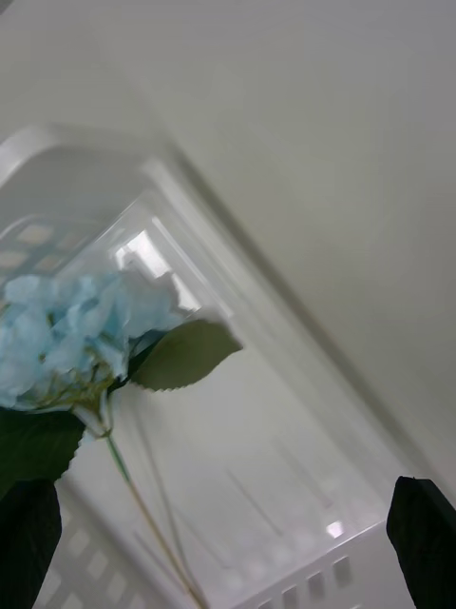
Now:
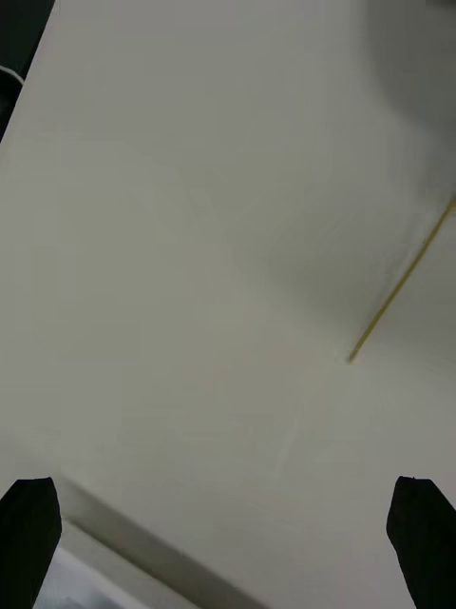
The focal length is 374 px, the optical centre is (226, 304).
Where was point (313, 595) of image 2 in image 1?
[377, 334]
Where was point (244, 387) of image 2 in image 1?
[411, 100]
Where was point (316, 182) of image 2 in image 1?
out of view
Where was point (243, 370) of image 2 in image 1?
[418, 81]
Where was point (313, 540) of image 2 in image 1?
[404, 279]
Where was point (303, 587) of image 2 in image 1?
[370, 324]
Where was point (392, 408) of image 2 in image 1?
out of view
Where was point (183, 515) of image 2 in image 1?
[285, 216]
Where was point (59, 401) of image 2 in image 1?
[205, 52]
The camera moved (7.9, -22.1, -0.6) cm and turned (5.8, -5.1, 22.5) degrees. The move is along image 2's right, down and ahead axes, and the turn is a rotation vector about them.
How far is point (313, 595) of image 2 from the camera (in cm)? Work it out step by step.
Same point in image 1: (377, 334)
Lens distortion: small
Corrected for the turn = (377, 334) rotated by (-5.8, 5.1, -22.5) degrees = (425, 304)
Parallax in y = 304 - 595 = -291 px
Pixels from centre = 304 - 304 = 0 px
Depth = (focal length * move down - pixels from centre * move ahead) / parallax = (374 * (-22.1) - 0 * (-0.6)) / (-291) = (-8265.4 - 0) / (-291) = -8265.4 / (-291) = 28.4 cm
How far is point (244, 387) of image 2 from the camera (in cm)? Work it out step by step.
Same point in image 1: (411, 100)
Lens distortion: small
Corrected for the turn = (411, 100) rotated by (-5.8, 5.1, -22.5) degrees = (356, 80)
Parallax in y = 80 - 387 = -307 px
Pixels from centre = 80 - 304 = -224 px
Depth = (focal length * move down - pixels from centre * move ahead) / parallax = (374 * (-22.1) - (-224) * (-0.6)) / (-307) = (-8265.4 - 134.4) / (-307) = -8399.8 / (-307) = 27.4 cm
